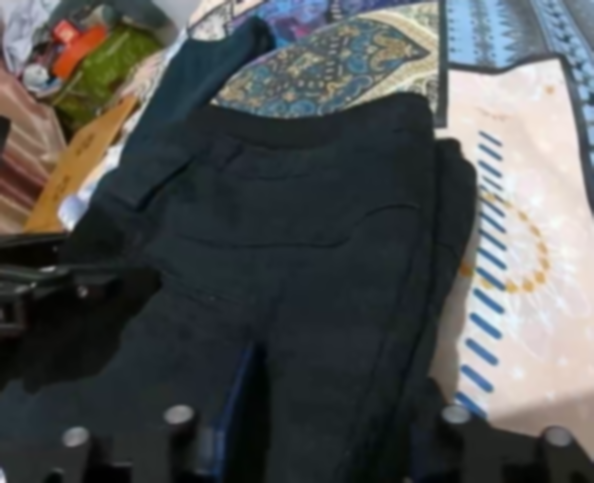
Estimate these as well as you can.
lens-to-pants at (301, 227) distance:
0.152 meters
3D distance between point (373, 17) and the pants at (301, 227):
0.240 meters
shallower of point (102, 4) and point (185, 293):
point (185, 293)
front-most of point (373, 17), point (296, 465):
point (296, 465)
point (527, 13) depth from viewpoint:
0.195 meters
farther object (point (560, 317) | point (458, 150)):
point (458, 150)
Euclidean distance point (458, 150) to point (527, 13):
0.178 meters
